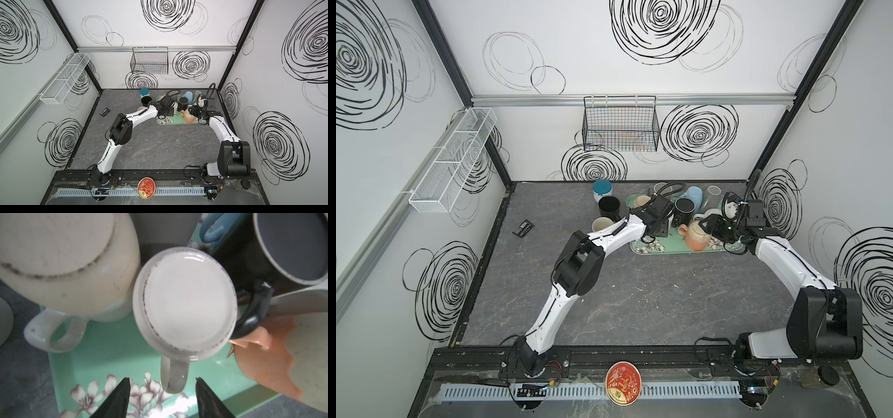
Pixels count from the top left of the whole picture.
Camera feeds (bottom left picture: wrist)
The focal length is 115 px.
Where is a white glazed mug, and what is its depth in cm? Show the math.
Pixel: (184, 302)
Opposite edges: (161, 251), (207, 357)
Size in the image = √((207 - 161)² + (357 - 251)²) = 116 px
Physical size ≈ 7.9 cm
Depth = focal length × physical size / size in the image = 115 × 7.9 / 116 = 7.8 cm
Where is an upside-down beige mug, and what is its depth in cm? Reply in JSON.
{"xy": [71, 266], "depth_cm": 5.8}
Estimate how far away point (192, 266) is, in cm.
8.3
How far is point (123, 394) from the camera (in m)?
0.078
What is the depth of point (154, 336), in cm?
7.4
